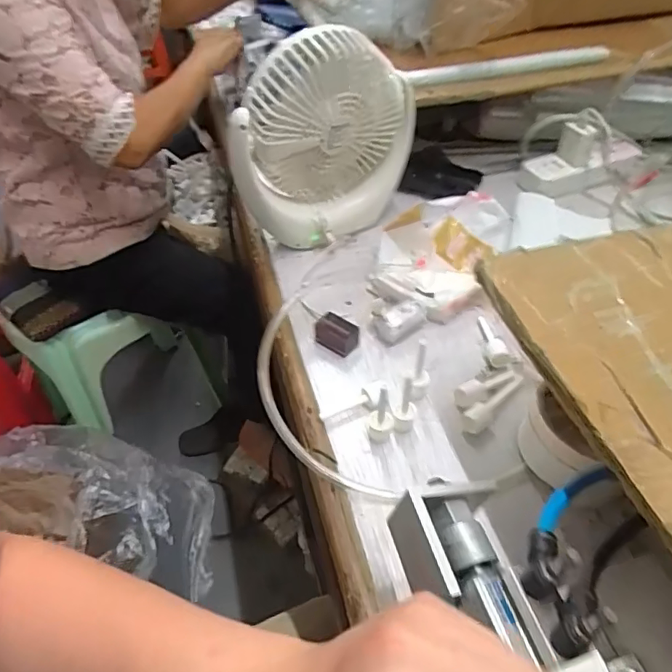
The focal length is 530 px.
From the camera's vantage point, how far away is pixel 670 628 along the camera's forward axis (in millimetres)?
291

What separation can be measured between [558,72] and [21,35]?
0.643 meters

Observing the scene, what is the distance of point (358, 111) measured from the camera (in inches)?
20.83

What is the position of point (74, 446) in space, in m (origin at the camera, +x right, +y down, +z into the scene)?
(-0.397, 0.167, 0.810)

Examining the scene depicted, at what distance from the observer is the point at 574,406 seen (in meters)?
0.284

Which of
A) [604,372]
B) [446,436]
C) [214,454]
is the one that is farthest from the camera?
[214,454]

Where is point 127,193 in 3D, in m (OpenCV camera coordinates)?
(-0.339, -0.231, 0.867)

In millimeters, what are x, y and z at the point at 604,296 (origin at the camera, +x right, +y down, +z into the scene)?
(172, -25, 343)

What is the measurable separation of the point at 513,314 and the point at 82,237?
0.731 metres

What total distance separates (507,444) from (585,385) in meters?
0.153

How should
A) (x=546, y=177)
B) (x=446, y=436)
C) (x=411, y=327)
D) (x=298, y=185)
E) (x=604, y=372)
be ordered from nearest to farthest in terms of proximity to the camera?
(x=604, y=372)
(x=446, y=436)
(x=411, y=327)
(x=298, y=185)
(x=546, y=177)

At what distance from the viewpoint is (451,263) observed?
548 millimetres

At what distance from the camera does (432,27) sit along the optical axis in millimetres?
661

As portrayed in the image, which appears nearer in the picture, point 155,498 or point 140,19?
point 155,498

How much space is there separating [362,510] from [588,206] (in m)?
0.507

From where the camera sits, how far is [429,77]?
616mm

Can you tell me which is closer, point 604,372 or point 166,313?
point 604,372

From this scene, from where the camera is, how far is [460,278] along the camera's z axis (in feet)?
1.714

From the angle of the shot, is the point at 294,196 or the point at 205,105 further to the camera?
the point at 205,105

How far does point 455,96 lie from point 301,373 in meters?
0.399

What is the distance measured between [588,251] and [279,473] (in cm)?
85.8

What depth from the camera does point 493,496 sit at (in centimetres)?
40.9

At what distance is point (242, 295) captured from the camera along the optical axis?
2.983ft
